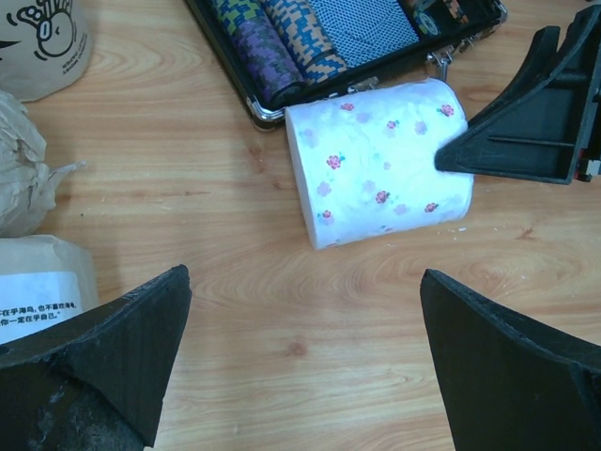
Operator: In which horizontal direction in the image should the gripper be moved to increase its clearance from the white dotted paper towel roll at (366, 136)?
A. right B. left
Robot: B
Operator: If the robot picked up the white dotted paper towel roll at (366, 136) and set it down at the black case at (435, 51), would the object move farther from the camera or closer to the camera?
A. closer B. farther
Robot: B
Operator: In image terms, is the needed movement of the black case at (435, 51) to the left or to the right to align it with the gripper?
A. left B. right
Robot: A
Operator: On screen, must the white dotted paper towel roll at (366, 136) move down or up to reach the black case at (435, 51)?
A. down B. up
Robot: B
